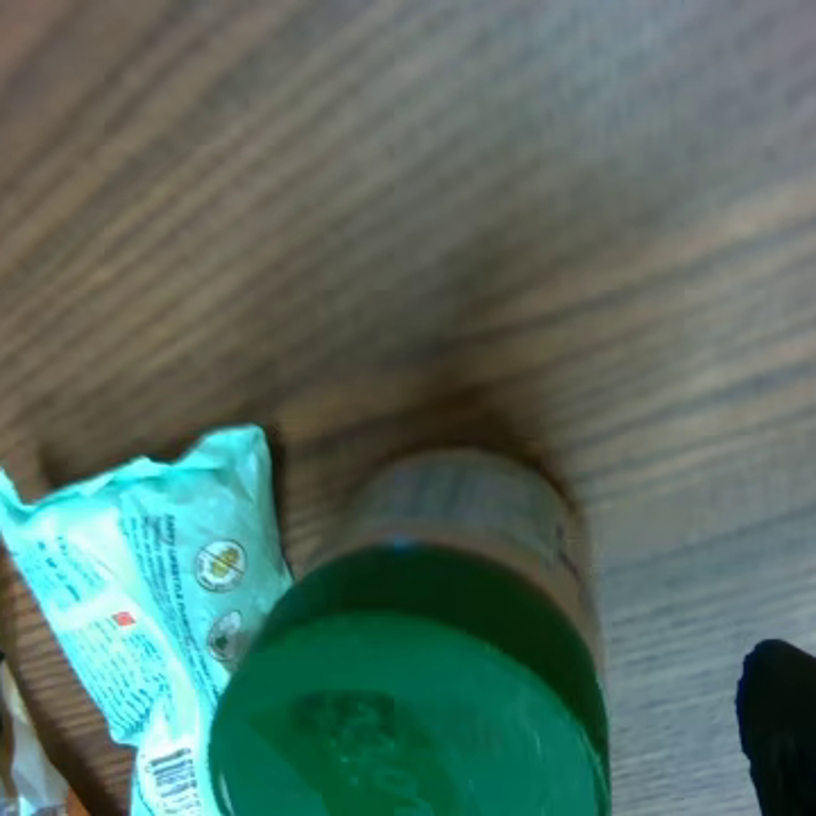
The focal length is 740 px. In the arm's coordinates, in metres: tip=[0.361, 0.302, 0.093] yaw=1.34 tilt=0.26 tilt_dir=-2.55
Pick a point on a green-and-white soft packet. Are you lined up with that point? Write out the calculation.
Green-and-white soft packet: pixel (146, 547)
Going straight down, the gripper lands at: (415, 589)
Gap right in the image ~ -0.073 m
Gap up in the image ~ -0.019 m, ignoring height (the point only appears above the landing spot because of the viewpoint)
Image right, in the arm's axes = (cos(yaw), sin(yaw)) = (cos(1.34), sin(1.34)) = (0.229, 0.973)
Image up, in the arm's axes = (-sin(yaw), cos(yaw)) = (-0.973, 0.229)
Move = gap right * image right + gap up * image up = -0.073 * (0.229, 0.973) + (-0.019) * (-0.973, 0.229) = (0.002, -0.075) m
Target = tip + move = (0.361, 0.302) + (0.002, -0.075) = (0.363, 0.227) m
Length of the move = sqrt(0.002**2 + (-0.075)**2) = 0.075 m
Lined up (within 0.02 m)? 0.075 >= 0.02, so no
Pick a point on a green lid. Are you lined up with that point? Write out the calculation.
Green lid: pixel (386, 717)
Going straight down, the gripper lands at: (415, 589)
Gap right in the image ~ -0.004 m
Gap up in the image ~ -0.017 m
Image right, in the arm's axes = (cos(yaw), sin(yaw)) = (cos(1.34), sin(1.34)) = (0.229, 0.973)
Image up, in the arm's axes = (-sin(yaw), cos(yaw)) = (-0.973, 0.229)
Move = gap right * image right + gap up * image up = -0.004 * (0.229, 0.973) + (-0.017) * (-0.973, 0.229) = (0.016, -0.008) m
Target = tip + move = (0.361, 0.302) + (0.016, -0.008) = (0.377, 0.294) m
Length of the move = sqrt(0.016**2 + (-0.008)**2) = 0.018 m
Lined up (within 0.02 m)? 0.018 < 0.02, so yes
